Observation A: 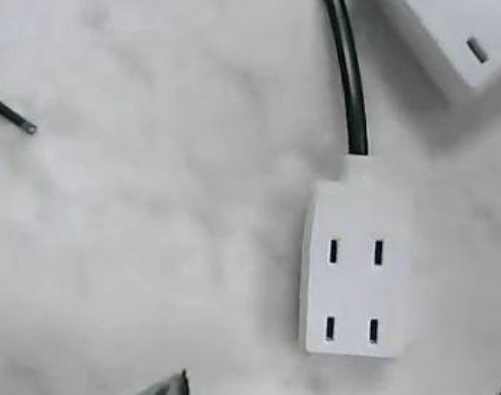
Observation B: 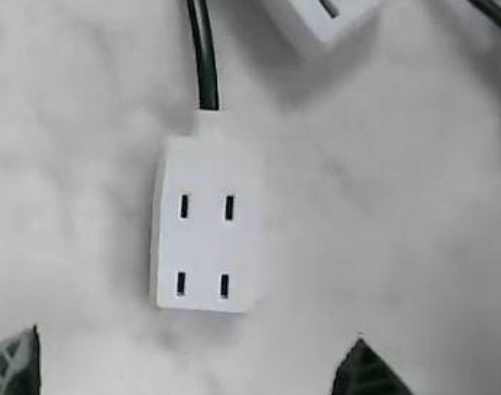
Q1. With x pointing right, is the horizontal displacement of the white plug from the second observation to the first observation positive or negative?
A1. positive

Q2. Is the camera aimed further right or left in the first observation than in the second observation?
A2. left

